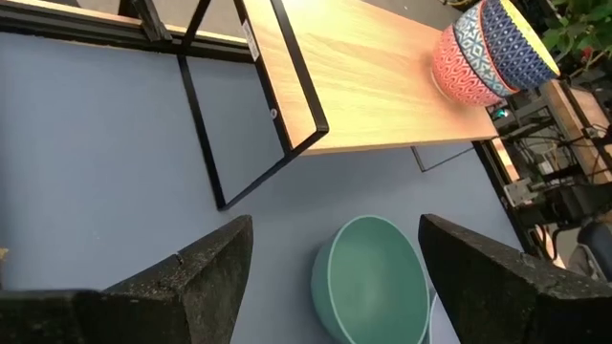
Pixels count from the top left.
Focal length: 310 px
In terms of depth, which comes first from the camera: the surface at column 228, row 122 or the surface at column 37, row 118?
The surface at column 37, row 118
At what distance from the camera does the surface at column 15, row 163 appear?
24.5 centimeters
Please report the distance between the lens and the surface at column 495, row 257.
7.2 centimeters
Next, the distance between the surface at column 37, row 118 and the surface at column 185, row 70.
15.3 centimeters
How far away from the viewer does the surface at column 185, row 70 sit?
36.4 centimeters
